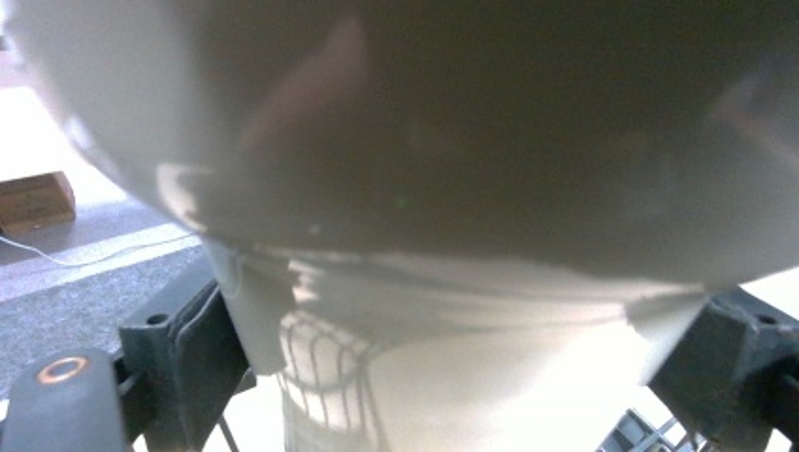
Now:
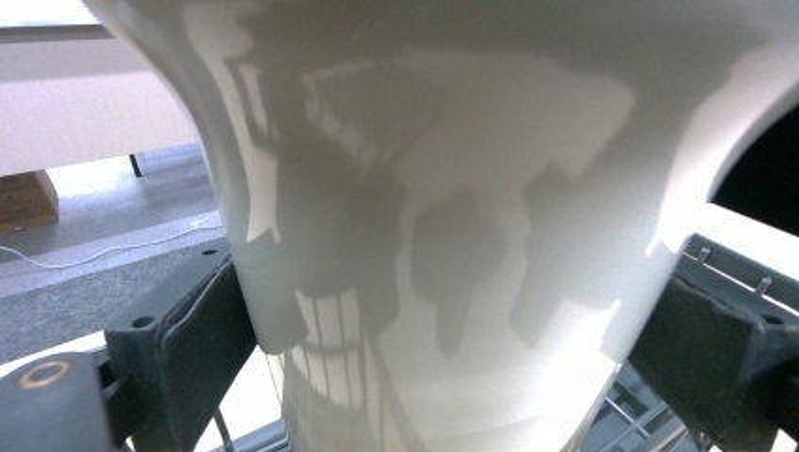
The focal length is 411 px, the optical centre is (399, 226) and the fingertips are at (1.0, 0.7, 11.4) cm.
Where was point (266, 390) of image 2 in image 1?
[274, 405]
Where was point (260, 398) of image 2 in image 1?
[268, 413]
